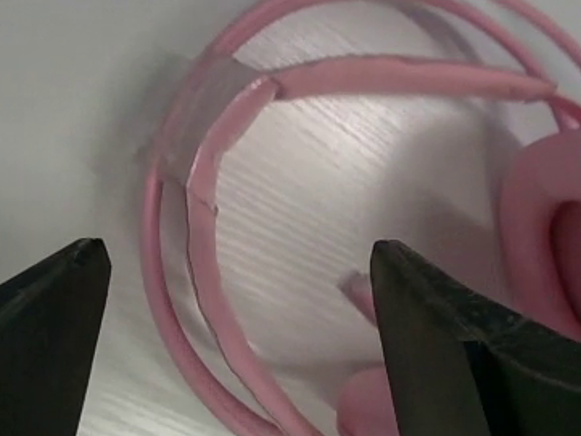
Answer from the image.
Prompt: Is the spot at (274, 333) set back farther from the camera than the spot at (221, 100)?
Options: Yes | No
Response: Yes

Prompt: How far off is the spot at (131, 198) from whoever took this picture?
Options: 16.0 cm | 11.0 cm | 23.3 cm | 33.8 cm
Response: 23.3 cm

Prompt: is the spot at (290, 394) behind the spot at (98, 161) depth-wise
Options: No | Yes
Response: Yes

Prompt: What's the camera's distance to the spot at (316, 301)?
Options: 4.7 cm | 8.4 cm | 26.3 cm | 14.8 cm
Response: 26.3 cm

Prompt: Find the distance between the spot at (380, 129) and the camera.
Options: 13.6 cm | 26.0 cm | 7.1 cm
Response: 26.0 cm

